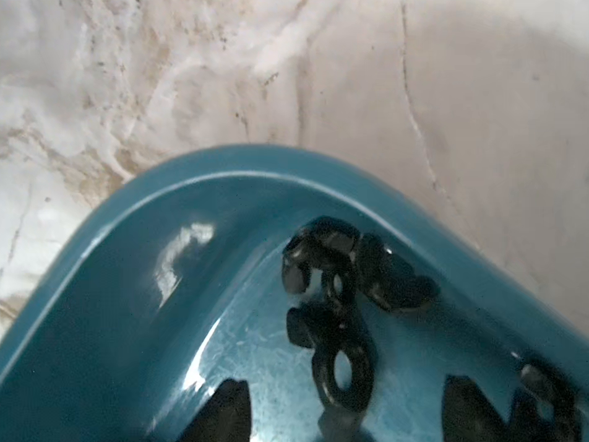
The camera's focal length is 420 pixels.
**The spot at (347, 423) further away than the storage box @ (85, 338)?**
Yes

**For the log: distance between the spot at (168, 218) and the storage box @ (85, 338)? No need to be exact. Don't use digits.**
Three centimetres

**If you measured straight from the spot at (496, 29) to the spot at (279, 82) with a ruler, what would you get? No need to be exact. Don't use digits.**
Seven centimetres

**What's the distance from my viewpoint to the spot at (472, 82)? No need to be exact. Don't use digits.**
Twelve centimetres

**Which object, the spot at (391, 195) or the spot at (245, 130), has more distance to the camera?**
The spot at (245, 130)

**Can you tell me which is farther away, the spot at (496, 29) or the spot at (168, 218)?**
The spot at (496, 29)

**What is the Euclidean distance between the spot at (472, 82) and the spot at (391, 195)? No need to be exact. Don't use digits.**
Seven centimetres

